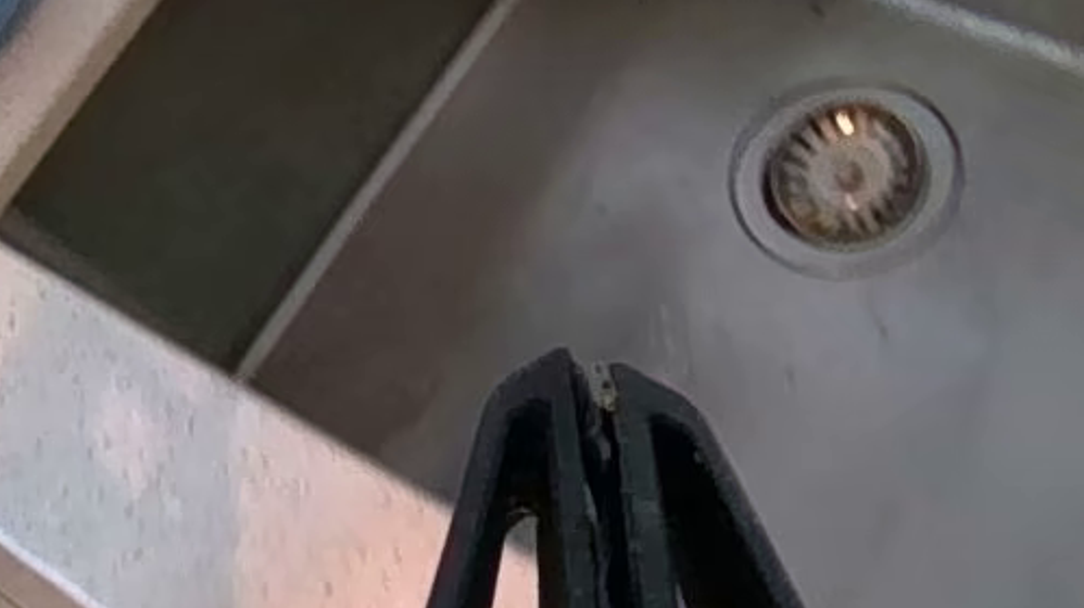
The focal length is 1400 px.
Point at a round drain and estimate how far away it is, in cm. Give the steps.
Pixel: (846, 163)
Opposite edges: (733, 181), (956, 181)
Apparent span = 956 - 733 = 223 px
True span ≈ 11.6 cm
Distance from the camera = focal length · true span / apparent span = 1400 · 11.6 / 223 = 72.8 cm
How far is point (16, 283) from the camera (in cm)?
60.6
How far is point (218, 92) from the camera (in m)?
0.710
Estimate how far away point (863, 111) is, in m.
0.760
